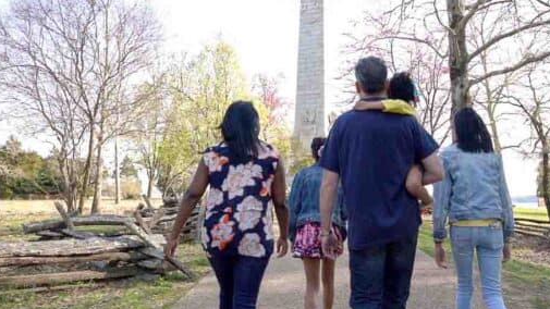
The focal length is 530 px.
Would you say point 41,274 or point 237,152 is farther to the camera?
point 41,274

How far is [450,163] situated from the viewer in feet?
11.4

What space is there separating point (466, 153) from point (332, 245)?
1.14m

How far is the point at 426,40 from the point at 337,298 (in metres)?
8.28

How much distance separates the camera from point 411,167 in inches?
106

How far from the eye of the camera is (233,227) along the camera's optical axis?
316 cm

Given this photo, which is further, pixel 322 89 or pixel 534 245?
pixel 322 89

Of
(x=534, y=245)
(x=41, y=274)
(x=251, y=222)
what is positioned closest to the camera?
(x=251, y=222)

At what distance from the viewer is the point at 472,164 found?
3379mm

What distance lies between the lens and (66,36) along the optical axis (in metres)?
18.3

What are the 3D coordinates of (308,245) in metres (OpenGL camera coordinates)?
(0.26, -0.67, -3.94)

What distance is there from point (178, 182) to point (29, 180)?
8.28 m

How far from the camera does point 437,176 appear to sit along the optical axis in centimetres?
277

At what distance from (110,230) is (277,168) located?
12.8 metres

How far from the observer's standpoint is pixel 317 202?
4017 millimetres

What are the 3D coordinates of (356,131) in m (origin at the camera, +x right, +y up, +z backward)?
(0.43, 0.12, -2.71)

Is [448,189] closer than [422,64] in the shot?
Yes

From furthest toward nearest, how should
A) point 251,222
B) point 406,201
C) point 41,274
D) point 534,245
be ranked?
1. point 534,245
2. point 41,274
3. point 251,222
4. point 406,201

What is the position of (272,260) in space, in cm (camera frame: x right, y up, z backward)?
(-2, -187, -953)

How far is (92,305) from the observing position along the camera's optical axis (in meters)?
6.36

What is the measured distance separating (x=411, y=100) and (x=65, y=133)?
1778cm

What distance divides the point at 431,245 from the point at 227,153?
943cm

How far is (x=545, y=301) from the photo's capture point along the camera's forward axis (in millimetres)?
5814
